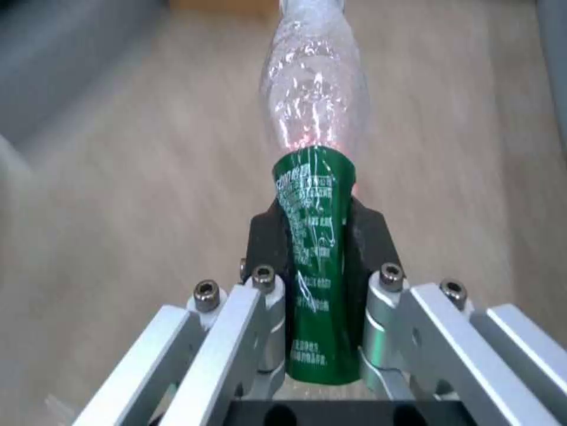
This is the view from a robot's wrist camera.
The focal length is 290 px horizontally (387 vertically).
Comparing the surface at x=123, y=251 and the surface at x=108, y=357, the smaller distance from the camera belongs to the surface at x=108, y=357.
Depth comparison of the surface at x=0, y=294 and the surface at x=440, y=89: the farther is the surface at x=440, y=89.
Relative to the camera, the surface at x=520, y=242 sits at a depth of 22 inches.
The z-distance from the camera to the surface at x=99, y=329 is 21 inches.
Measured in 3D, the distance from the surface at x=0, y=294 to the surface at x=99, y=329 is 9 inches.
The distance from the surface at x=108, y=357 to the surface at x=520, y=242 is 31 inches.
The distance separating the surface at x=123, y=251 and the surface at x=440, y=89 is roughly 34 inches.
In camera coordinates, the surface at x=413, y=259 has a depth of 22 inches.
